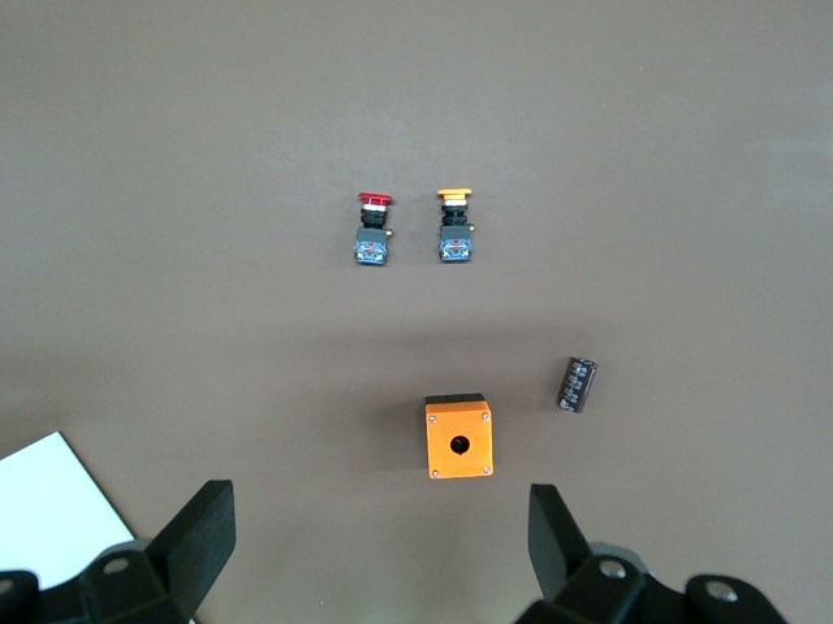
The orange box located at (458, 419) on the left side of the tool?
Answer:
no
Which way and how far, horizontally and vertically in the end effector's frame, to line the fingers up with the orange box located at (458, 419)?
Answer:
5.7 cm right / 10.2 cm down
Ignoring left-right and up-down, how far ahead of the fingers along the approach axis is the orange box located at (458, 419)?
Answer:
38.3 cm
